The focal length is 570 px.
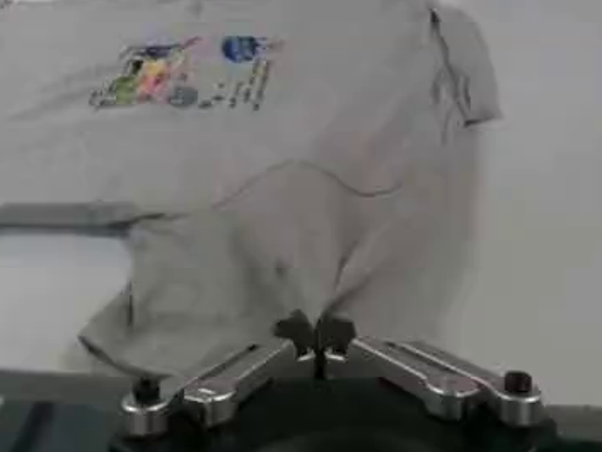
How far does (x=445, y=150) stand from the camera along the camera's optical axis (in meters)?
0.367

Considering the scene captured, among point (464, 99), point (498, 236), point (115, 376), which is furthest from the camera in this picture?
point (464, 99)

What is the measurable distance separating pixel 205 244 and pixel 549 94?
0.287 metres

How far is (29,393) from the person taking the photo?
26.7 cm

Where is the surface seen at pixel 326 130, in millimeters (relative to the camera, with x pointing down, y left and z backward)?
(-66, -17, -386)

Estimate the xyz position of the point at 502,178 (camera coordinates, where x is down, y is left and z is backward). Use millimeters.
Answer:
(-29, -123, -345)

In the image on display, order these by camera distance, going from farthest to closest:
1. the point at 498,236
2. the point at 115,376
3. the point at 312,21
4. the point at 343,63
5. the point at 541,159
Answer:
the point at 312,21 > the point at 343,63 > the point at 541,159 > the point at 498,236 > the point at 115,376

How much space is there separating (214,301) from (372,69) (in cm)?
26.3

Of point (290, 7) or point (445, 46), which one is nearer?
point (445, 46)

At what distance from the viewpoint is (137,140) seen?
405mm

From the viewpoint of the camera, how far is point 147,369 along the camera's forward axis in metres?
0.245

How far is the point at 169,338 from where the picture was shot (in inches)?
10.12

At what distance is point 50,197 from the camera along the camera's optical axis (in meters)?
0.356

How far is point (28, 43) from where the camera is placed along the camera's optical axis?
1.912ft

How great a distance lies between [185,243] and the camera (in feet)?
0.987

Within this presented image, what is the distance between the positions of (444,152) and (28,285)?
26.1cm

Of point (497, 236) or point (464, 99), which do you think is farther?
point (464, 99)

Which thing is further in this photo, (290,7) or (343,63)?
(290,7)

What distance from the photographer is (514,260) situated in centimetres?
29.0

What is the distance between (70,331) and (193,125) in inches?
7.47

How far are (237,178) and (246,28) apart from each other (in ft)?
0.850

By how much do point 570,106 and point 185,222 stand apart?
0.287 metres

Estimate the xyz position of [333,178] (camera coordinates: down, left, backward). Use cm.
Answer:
(-2.9, -1.9, -33.9)
